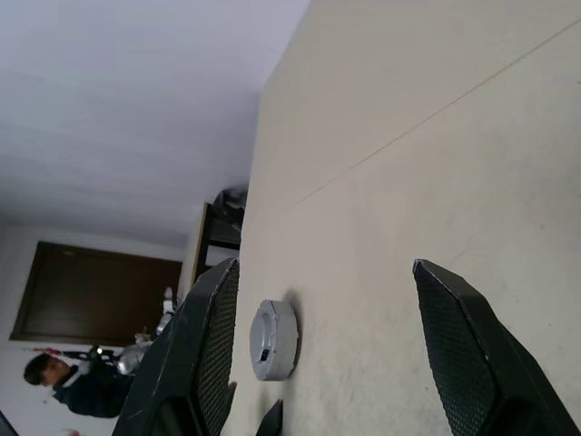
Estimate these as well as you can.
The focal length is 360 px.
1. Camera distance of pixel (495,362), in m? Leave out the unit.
0.067
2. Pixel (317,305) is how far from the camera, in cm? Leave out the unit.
35.4
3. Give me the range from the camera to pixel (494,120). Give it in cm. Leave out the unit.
19.2
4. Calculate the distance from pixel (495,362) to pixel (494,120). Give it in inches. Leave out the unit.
6.5
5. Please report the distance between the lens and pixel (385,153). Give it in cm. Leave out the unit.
28.9
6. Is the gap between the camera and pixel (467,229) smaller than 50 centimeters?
yes
